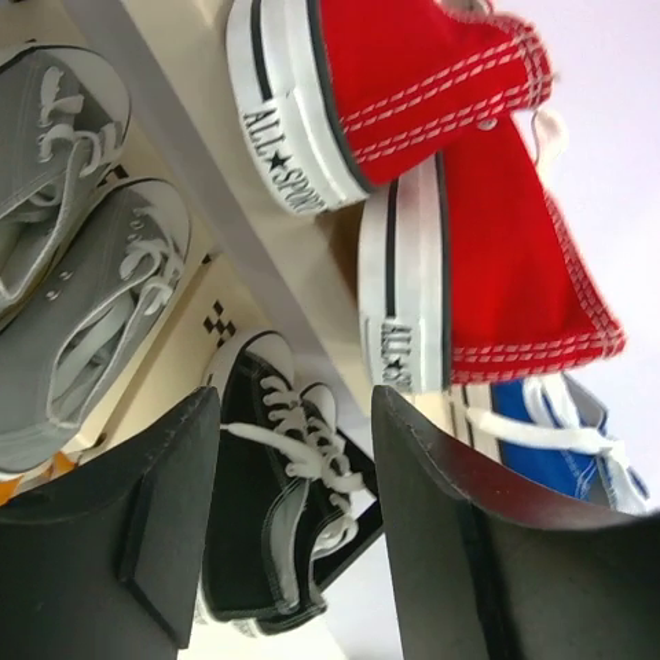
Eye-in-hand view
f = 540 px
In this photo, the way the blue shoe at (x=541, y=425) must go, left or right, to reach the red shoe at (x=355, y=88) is left.
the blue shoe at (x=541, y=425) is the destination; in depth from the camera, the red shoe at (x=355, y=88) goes farther
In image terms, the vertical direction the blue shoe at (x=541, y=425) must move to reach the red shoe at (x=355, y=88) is up.
